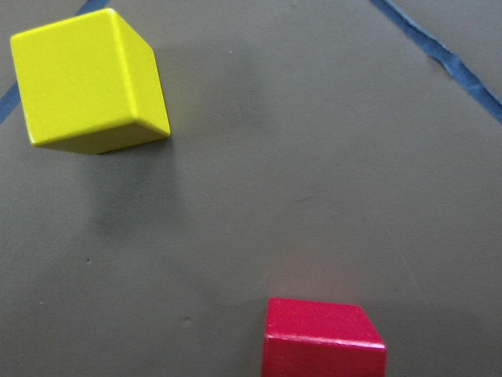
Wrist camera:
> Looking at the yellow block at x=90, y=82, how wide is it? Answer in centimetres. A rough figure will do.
7 centimetres
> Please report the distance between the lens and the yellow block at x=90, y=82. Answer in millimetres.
151 millimetres
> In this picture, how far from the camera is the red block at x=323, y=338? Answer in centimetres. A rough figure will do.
15 centimetres
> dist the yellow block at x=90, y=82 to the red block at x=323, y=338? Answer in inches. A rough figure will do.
6 inches
